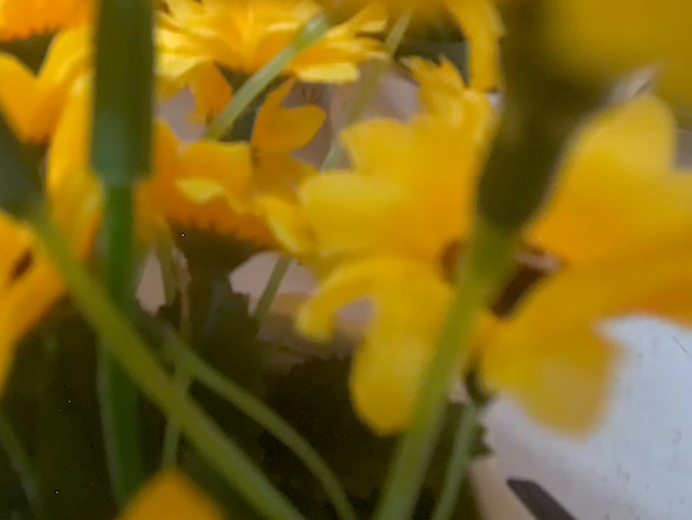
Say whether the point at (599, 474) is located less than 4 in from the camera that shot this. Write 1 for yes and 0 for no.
0
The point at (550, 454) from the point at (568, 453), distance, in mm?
5 mm.
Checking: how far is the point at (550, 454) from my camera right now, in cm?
18 cm.
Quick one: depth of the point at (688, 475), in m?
0.18 m.
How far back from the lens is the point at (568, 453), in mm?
181 mm.
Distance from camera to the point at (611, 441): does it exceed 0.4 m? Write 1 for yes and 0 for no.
0
